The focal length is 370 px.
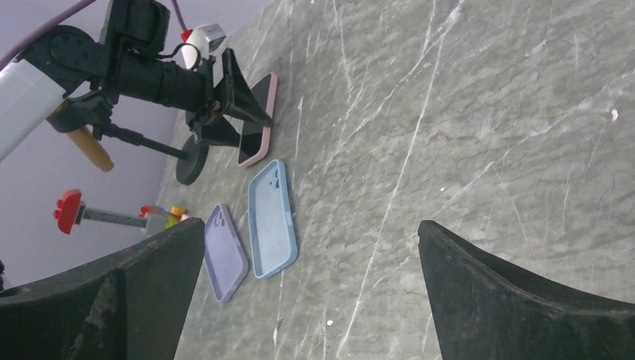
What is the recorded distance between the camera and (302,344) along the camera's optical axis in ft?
1.270

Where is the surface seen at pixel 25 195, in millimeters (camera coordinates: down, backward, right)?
(31, -722, -568)

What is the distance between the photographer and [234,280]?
19.80 inches

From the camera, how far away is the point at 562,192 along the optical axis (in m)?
0.249

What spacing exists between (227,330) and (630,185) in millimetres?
461

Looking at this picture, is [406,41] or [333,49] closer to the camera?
[406,41]

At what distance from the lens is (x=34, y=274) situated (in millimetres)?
707

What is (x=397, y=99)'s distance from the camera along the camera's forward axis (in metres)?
0.390

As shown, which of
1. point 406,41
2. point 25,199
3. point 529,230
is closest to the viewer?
point 529,230

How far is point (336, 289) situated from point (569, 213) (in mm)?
218

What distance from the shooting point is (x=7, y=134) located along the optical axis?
38.9 cm

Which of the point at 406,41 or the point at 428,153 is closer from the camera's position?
the point at 428,153

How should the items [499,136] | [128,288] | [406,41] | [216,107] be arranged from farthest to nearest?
[216,107] → [406,41] → [499,136] → [128,288]

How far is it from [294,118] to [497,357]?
0.472m

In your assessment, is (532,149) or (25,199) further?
(25,199)

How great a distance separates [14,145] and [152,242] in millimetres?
401

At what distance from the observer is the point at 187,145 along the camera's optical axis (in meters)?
0.768

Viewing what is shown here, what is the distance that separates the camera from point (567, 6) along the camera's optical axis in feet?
0.934

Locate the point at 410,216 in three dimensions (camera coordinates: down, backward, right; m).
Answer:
(0.033, -0.335, 0.084)

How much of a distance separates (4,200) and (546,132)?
34.46 inches

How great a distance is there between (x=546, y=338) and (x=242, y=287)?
472mm

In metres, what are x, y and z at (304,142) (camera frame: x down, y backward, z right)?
(-0.049, -0.491, -0.017)

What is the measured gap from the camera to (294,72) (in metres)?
0.567
